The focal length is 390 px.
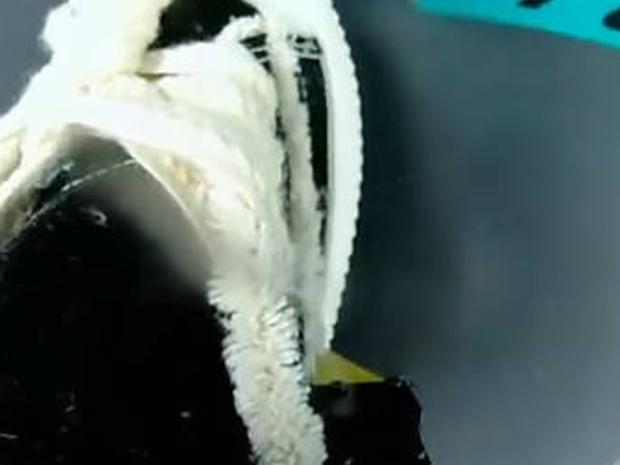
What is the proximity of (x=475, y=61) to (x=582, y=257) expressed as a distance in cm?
12.8

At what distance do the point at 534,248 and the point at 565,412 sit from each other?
4.89 inches

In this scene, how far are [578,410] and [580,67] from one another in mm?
222

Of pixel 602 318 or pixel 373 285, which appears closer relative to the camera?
pixel 373 285

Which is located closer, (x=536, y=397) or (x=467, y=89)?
(x=467, y=89)

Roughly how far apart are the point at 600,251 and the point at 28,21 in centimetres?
34.6

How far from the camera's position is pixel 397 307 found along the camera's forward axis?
0.580ft

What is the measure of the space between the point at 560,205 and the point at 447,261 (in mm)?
78

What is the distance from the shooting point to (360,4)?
162 millimetres

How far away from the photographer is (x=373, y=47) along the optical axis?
0.540 ft

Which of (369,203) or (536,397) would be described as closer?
(369,203)

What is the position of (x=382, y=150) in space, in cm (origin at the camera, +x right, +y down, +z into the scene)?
(3.2, -3.6, 17.0)

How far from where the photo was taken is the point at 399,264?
17.5 centimetres

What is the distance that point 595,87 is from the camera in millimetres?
182

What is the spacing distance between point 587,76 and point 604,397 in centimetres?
21.9

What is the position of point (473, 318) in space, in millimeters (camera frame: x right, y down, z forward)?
(82, 44, 182)

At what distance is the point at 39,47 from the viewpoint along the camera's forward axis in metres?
0.142

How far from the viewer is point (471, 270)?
180 mm

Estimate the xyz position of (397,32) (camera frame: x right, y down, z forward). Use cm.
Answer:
(4.2, -9.4, 16.5)

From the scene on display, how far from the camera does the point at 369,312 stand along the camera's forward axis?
17.5cm

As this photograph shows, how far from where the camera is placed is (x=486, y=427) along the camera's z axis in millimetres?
190
